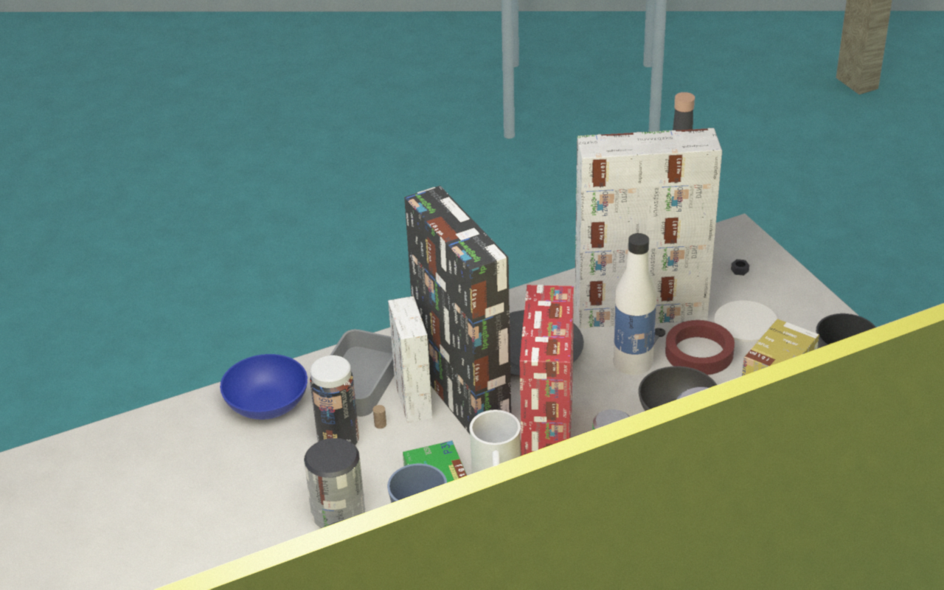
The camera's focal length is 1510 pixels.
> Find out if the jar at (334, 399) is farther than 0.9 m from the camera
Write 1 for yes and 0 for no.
1
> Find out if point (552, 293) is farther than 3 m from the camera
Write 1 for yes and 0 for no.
0
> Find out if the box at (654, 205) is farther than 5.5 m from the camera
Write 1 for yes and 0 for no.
0
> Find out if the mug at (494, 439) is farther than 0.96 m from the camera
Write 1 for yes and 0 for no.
1
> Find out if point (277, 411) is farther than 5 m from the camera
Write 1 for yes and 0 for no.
0
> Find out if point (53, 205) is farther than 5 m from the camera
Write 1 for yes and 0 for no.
0
